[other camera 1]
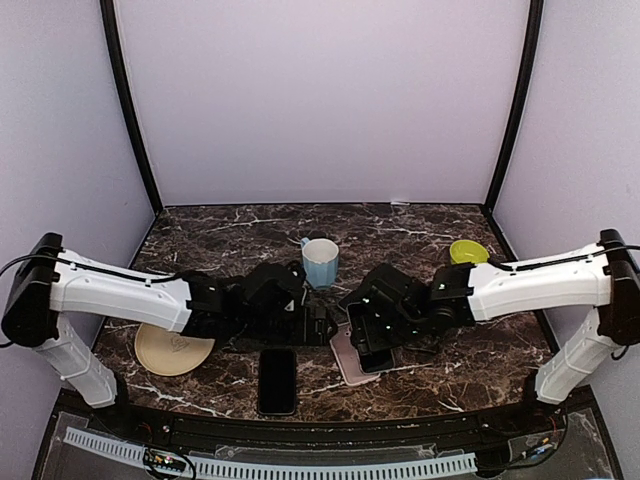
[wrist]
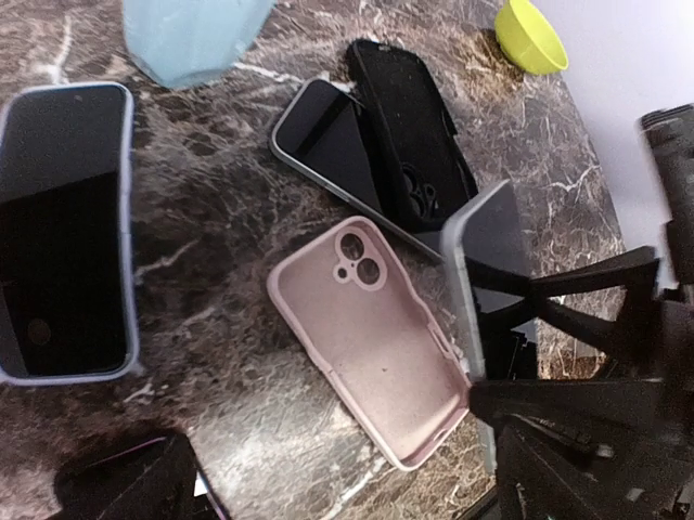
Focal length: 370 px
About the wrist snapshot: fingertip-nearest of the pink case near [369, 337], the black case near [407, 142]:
The pink case
